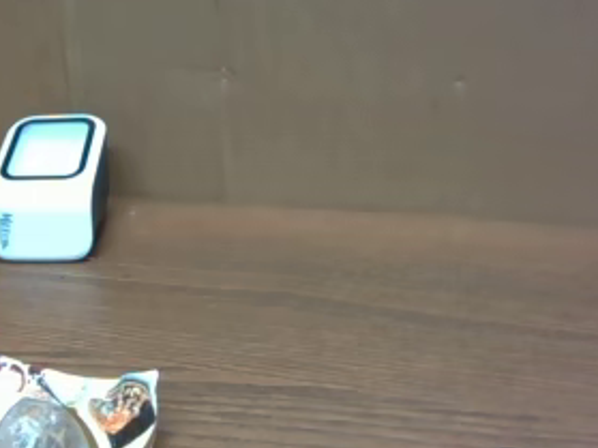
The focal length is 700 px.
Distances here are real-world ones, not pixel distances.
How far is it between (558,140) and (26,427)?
460 mm

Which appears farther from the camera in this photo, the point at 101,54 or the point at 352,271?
the point at 101,54

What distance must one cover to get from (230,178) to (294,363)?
0.261 m

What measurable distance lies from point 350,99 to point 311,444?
0.323 metres

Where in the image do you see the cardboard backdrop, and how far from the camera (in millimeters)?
[434, 18], 568 millimeters

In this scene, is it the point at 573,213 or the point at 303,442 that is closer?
the point at 303,442

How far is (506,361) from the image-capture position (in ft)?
1.456

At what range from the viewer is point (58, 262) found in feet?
1.768

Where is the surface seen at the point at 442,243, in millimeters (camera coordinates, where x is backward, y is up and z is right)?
(-586, -15, 109)

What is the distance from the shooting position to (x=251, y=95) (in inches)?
24.16

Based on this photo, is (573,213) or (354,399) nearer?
(354,399)

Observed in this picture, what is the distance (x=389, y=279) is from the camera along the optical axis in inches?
20.83

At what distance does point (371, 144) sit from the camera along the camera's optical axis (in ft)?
2.030

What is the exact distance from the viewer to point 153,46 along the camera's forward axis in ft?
1.992

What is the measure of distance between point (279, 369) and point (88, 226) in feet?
0.668

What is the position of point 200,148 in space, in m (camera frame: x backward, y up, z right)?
(-0.642, 0.070, -0.092)

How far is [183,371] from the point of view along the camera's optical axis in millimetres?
417

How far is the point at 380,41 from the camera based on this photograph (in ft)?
1.905
